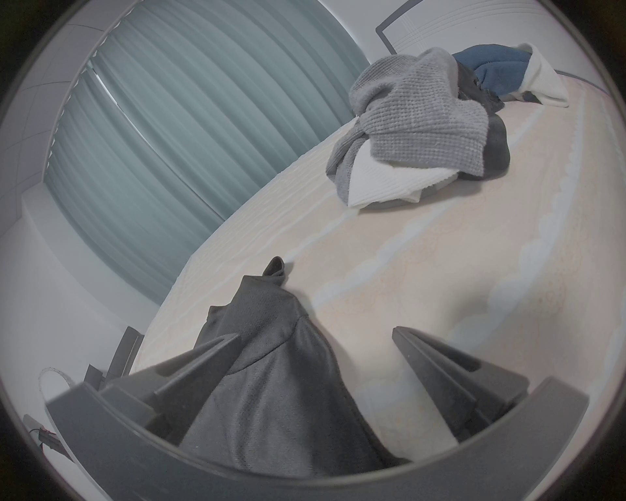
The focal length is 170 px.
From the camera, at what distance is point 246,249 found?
315mm

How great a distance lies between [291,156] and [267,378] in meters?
1.30

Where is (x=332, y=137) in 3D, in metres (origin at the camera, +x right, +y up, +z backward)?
(0.096, 0.558, -0.737)

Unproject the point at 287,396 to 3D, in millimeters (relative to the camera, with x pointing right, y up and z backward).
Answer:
(-14, -77, -71)

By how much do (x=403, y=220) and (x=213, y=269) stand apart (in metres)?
0.42

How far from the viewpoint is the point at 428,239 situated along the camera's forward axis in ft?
0.33

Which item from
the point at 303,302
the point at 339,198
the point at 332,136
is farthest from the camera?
the point at 332,136

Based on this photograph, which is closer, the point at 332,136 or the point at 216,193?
the point at 332,136

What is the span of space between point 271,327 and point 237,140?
1322mm

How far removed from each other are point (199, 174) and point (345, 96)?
1.26m

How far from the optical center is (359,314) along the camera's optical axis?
0.10m

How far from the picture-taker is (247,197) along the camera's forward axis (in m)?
1.23

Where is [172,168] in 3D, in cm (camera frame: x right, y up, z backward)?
(-109.4, 63.2, -99.0)

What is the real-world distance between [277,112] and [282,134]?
16.6cm

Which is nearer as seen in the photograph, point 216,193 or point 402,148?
point 402,148

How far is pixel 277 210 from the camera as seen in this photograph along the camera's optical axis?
0.36 metres

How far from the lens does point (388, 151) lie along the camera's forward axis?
0.10 meters

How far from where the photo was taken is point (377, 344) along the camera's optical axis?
0.256 ft

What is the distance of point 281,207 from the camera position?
354 mm

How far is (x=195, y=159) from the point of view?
3.294 ft

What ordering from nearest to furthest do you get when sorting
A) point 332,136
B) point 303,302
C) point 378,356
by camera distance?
point 378,356, point 303,302, point 332,136

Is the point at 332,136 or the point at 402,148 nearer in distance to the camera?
the point at 402,148

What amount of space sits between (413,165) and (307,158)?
659 mm
